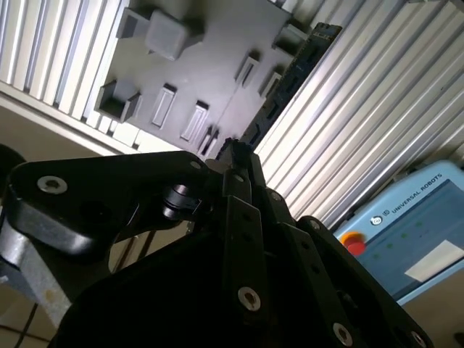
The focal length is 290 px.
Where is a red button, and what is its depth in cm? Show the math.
Location: (355, 244)
Endpoints: (349, 237), (363, 252)
Apparent size = sqrt((363 - 349)**2 + (252 - 237)**2) = 21 px
True size ~ 2.9 cm
Distance from the camera = focal length * true size / apparent size = 290 * 2.9 / 21 = 40.0 cm
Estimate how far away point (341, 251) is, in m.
0.10
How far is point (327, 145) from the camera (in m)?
0.41
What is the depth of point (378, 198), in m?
0.41
